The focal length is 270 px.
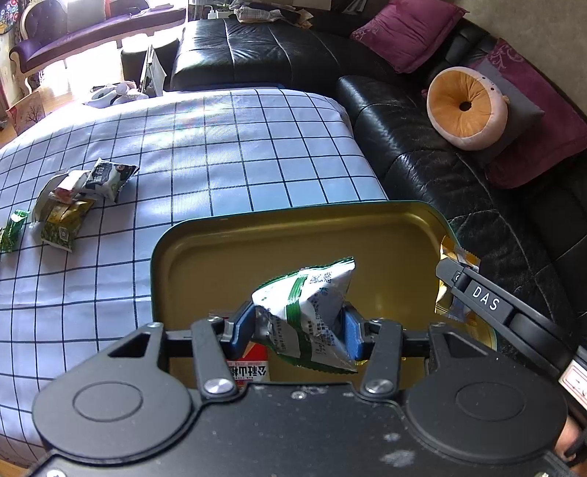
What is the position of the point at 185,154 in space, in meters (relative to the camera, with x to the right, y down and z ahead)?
(-0.131, -0.098, 0.280)

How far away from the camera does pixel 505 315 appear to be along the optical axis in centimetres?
9.5

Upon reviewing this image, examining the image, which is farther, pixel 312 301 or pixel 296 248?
pixel 296 248

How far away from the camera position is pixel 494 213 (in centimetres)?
71.2

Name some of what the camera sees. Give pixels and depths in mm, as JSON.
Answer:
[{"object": "red-labelled pack", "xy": [249, 367], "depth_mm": 185}, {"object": "white-and-green packet", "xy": [308, 305], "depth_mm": 116}, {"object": "big gold-lined tin", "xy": [227, 264], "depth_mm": 228}, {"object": "checked tablecloth", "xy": [205, 154], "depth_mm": 285}]

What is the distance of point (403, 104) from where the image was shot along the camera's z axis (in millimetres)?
954

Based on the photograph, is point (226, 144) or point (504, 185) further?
point (504, 185)

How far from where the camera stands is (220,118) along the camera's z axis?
0.318 m

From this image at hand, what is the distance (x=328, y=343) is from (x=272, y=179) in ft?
0.679

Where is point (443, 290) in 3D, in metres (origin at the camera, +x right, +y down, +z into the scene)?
(0.108, 0.038, 0.188)

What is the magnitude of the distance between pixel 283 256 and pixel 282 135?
16.6cm

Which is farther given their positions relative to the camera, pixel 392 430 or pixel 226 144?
pixel 226 144

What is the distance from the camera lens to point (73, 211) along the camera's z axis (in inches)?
7.79

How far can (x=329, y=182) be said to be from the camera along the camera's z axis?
0.302 metres

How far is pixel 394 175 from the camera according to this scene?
0.816 metres

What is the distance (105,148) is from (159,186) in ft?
0.352

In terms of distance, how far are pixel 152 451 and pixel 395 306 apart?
24.1 centimetres

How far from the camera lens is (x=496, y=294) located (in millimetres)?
108
